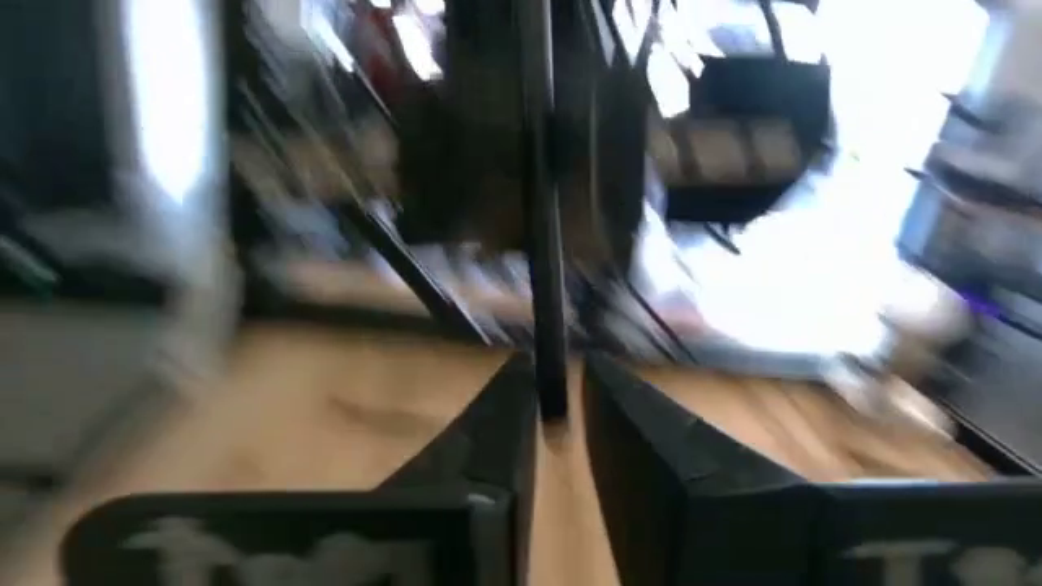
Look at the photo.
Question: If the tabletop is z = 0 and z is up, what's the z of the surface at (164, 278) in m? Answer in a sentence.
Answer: Relative to the tabletop, the height of the surface at (164, 278) is 0.024 meters.

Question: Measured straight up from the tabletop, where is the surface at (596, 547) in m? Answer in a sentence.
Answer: Measured up from the tabletop, the surface at (596, 547) is at 0.000 meters.

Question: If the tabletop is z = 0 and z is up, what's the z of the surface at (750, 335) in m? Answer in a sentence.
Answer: Measured up from the tabletop, the surface at (750, 335) is at 0.022 meters.

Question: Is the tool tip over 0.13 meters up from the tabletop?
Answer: Yes

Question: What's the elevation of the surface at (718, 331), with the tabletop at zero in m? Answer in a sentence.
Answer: Measured up from the tabletop, the surface at (718, 331) is at 0.024 meters.

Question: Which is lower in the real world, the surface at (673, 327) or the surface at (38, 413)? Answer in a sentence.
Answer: The one that's lower is the surface at (38, 413).

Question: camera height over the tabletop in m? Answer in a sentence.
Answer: The lens's height over the tabletop is 0.276 meters.

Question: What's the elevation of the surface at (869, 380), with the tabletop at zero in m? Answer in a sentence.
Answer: The surface at (869, 380) is 0.035 meters above the tabletop.

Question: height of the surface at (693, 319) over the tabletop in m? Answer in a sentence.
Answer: The surface at (693, 319) is 0.035 meters above the tabletop.

